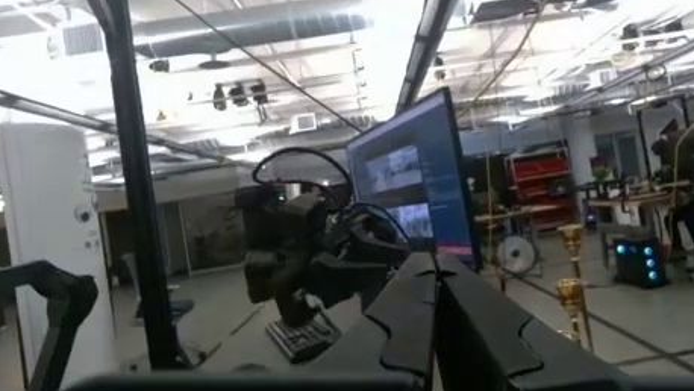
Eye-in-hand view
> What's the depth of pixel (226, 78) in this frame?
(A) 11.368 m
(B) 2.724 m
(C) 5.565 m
C
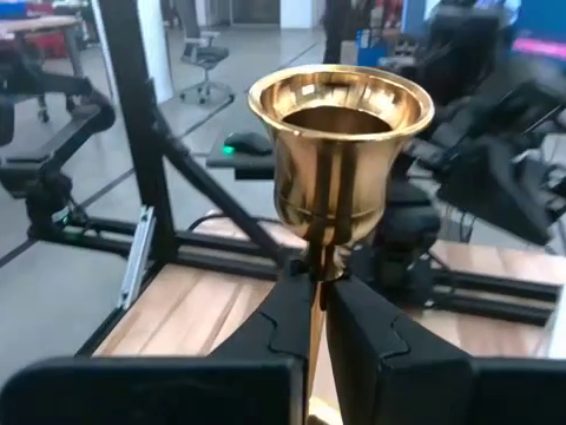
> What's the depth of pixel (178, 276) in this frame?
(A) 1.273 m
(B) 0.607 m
B
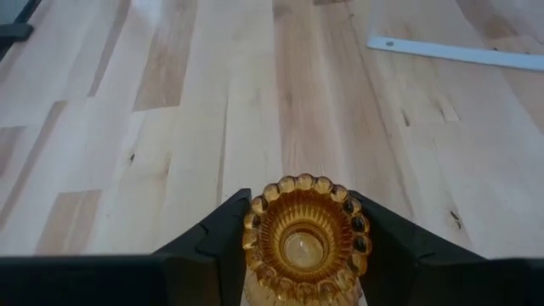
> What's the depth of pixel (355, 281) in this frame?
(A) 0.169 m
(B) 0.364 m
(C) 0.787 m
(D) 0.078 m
D
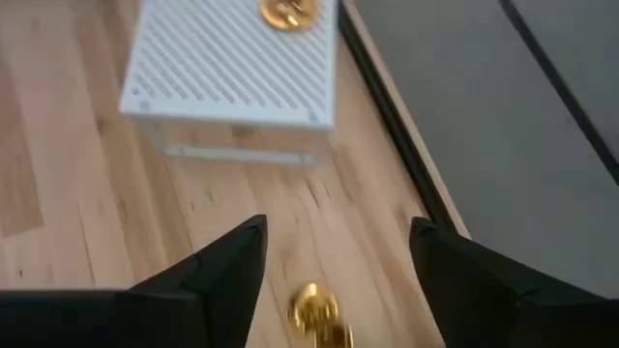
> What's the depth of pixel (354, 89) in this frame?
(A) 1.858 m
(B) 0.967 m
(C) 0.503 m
C
